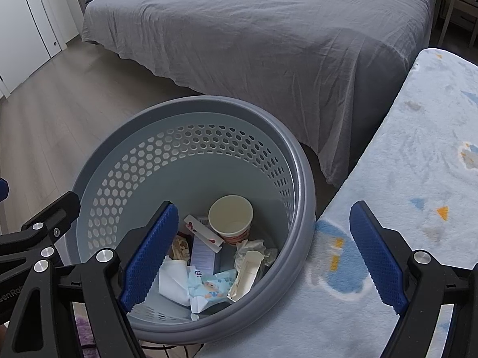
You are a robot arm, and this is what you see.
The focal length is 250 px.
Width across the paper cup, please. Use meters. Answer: 0.071 metres
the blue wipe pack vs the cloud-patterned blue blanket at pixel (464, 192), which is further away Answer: The blue wipe pack
